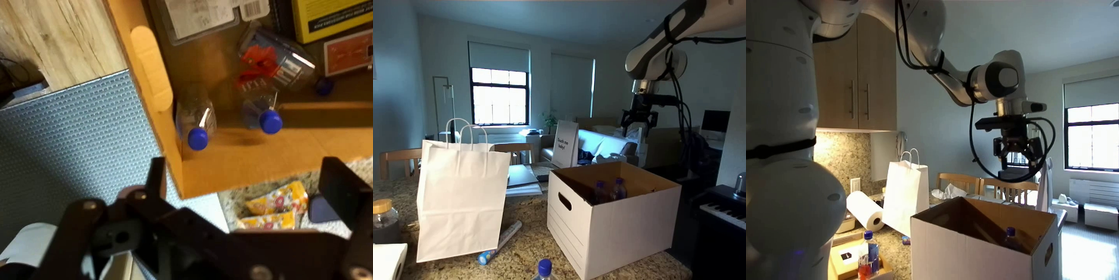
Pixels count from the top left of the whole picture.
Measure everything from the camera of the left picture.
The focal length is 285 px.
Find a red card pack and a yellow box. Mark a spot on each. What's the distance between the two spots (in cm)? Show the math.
Red card pack: pixel (351, 51), depth ≈ 51.7 cm
Yellow box: pixel (341, 19), depth ≈ 46.7 cm
Offset across the image ≈ 5.7 cm
Depth offset = 51.7 - 46.7 = 5.0 cm
Straight-line distance = √(offset across the image² + depth offset²) = √(5.7² + 5.0²) = 7.6 cm
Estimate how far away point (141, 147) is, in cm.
159.1
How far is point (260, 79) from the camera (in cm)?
48.8
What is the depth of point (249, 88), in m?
0.502
